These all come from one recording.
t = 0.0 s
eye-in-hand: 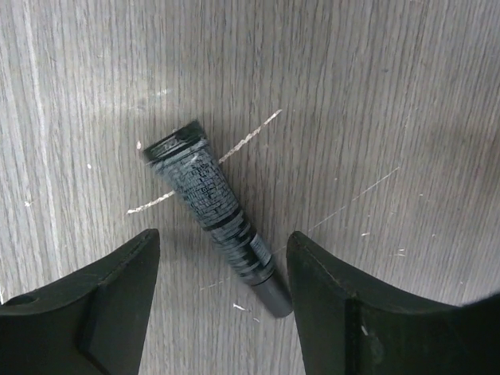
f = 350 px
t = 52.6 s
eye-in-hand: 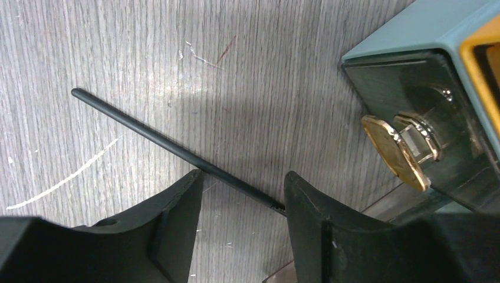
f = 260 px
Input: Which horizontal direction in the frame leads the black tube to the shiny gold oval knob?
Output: right
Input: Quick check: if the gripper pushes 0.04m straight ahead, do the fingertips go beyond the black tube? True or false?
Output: true
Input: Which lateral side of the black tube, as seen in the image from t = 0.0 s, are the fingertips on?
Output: right
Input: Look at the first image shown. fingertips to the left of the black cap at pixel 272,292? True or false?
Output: true
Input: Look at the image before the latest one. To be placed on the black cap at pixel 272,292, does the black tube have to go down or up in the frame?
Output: down
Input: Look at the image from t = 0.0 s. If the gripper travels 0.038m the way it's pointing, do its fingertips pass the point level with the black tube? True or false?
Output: true
